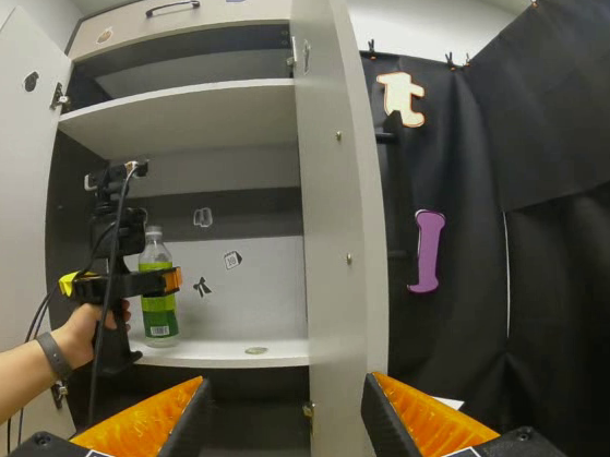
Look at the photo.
the surface at (x=180, y=111) depth from viewpoint: 52.6 cm
camera range to the shelf at pixel (x=234, y=352): 45.6 cm
distance from the shelf at pixel (x=234, y=352) to the surface at (x=180, y=111): 47.3 cm
camera range gap the surface at (x=426, y=137) over the surface at (x=55, y=425): 68.6 cm
